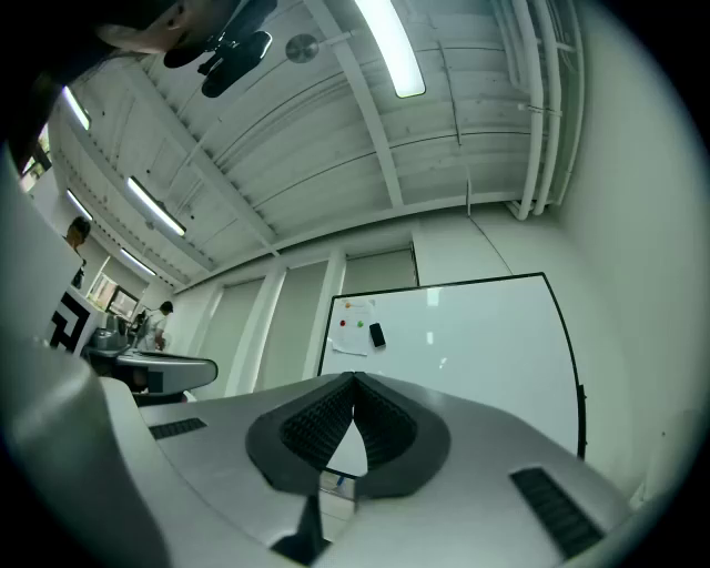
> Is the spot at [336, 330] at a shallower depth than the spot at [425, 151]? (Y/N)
Y.
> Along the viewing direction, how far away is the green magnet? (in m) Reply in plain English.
Approximately 0.85 m.
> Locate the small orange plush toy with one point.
I'd need a view that shows the small orange plush toy, and this one doesn't.
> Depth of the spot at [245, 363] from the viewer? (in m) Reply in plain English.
It's 1.50 m away.
